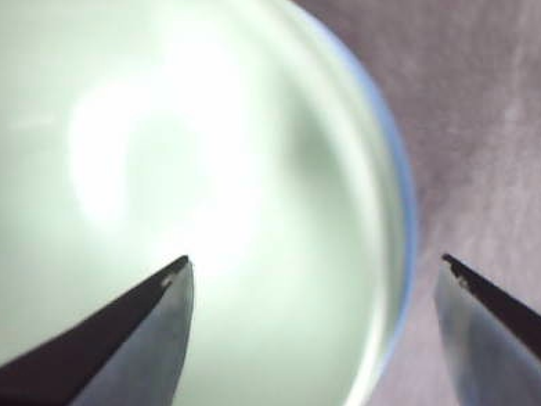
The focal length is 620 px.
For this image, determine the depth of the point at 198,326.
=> 20.6 centimetres
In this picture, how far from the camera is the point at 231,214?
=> 20.9 centimetres
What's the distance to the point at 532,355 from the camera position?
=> 9.0 centimetres
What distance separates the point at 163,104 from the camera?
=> 20.8 centimetres
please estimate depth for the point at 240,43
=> 19.4 centimetres
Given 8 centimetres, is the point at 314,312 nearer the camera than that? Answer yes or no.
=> no
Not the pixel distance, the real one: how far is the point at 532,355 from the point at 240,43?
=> 13.5 centimetres
